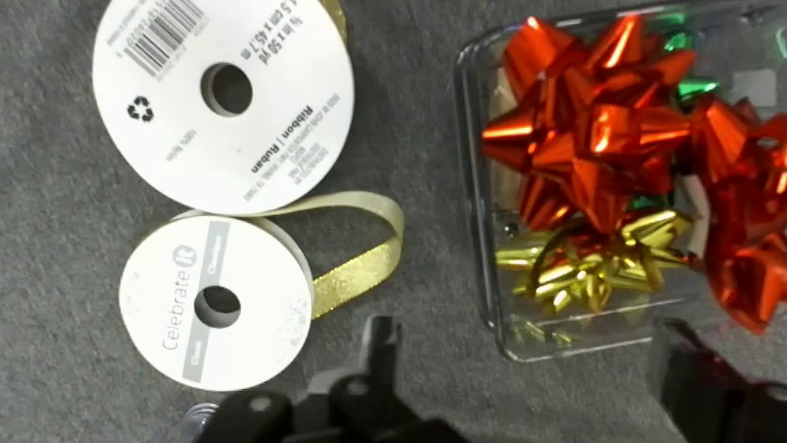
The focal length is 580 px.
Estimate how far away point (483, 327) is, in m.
0.29
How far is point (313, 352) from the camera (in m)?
0.29
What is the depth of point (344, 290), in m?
0.28
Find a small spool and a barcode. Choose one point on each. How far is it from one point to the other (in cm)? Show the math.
Small spool: pixel (259, 313), depth: about 25.8 cm
Barcode: pixel (164, 32), depth: about 21.8 cm
Offset across the image: about 11.1 cm
Depth offset = 25.8 - 21.8 = 4.0 cm
Distance = sqrt(offset across the image^2 + depth offset^2) = sqrt(11.1^2 + 4.0^2) = 11.8 cm
